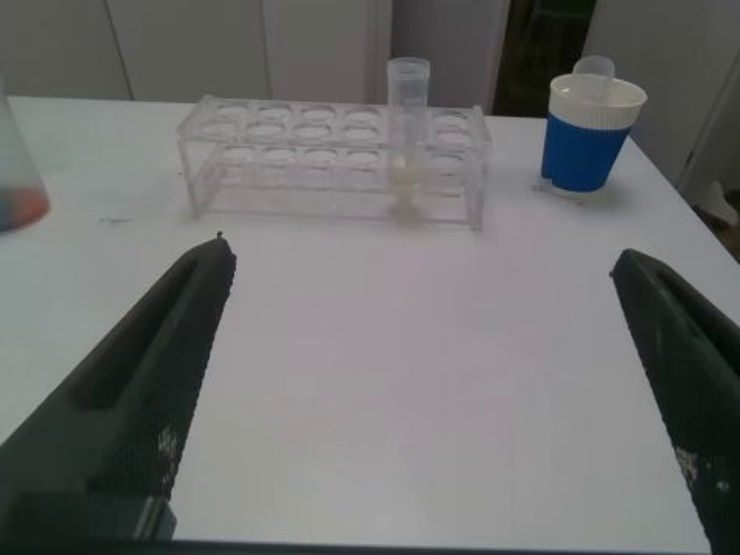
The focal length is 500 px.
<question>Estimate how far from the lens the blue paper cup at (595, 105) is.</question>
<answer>roughly 39.7 cm</answer>
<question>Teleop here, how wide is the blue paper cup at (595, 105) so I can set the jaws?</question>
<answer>roughly 6.4 cm</answer>
